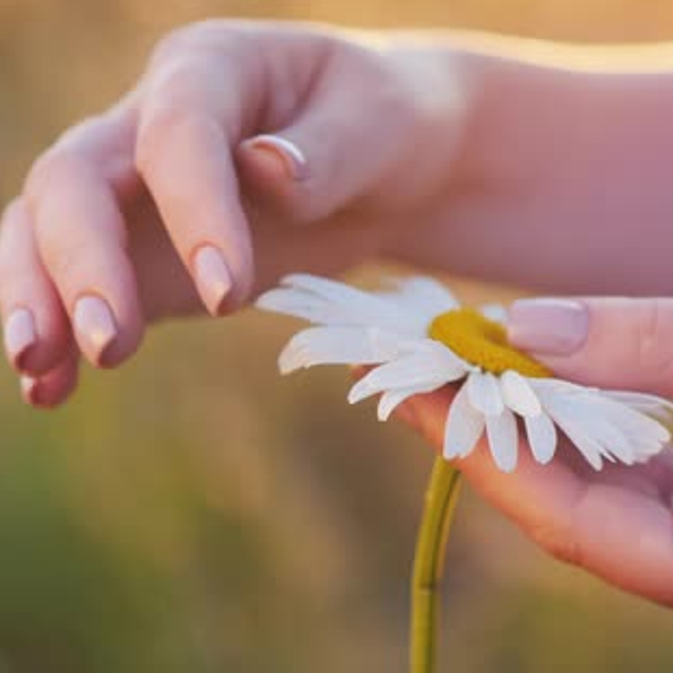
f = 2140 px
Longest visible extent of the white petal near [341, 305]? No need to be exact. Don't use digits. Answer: Three centimetres
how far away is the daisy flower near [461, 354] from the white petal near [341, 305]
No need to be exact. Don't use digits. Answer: Three centimetres
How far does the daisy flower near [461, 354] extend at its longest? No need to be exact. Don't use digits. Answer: Seven centimetres
